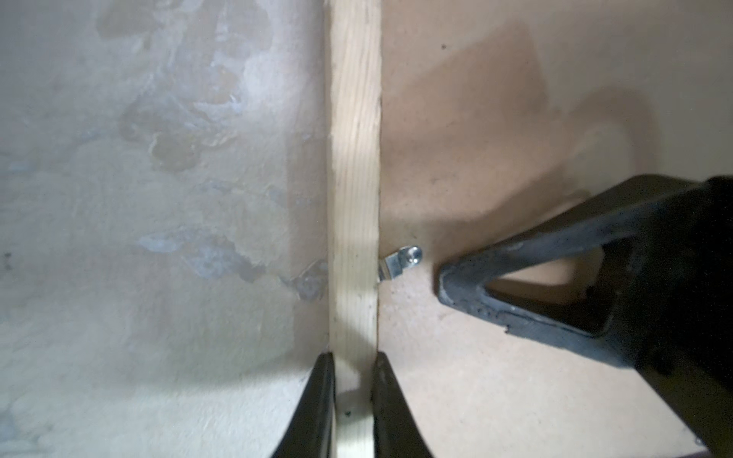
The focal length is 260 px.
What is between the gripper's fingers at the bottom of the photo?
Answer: a long, thin strip
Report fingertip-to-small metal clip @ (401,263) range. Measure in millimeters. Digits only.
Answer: 41
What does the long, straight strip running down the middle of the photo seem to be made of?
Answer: It seems to be made of wood.
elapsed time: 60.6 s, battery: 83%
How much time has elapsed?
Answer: 60.6 s
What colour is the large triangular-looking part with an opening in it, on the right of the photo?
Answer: black
